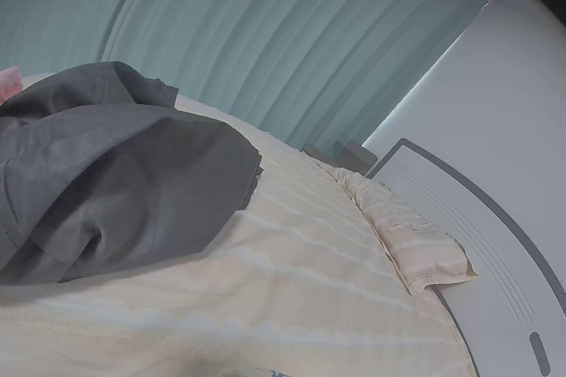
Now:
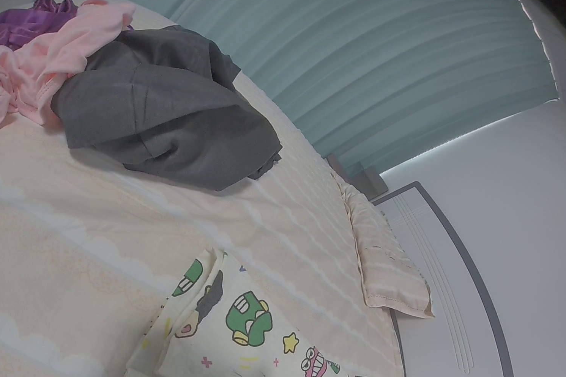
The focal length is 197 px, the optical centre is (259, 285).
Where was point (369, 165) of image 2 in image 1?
[348, 140]
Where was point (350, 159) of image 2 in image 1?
[327, 142]
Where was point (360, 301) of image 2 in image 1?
[405, 295]
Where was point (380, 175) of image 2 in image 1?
[363, 145]
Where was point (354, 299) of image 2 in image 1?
[400, 298]
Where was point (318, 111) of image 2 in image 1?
[277, 107]
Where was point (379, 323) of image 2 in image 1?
[427, 306]
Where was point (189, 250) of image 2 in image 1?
[190, 374]
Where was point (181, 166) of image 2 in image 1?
[126, 250]
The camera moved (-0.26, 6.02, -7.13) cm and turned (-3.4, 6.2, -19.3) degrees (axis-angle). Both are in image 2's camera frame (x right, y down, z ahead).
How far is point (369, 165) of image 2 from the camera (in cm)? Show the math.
In image 1: (348, 140)
Lens distortion: too large to triangulate
Depth ~ 129.0 cm
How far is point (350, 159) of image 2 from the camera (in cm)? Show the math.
In image 1: (327, 142)
Lens distortion: too large to triangulate
Depth ~ 128.9 cm
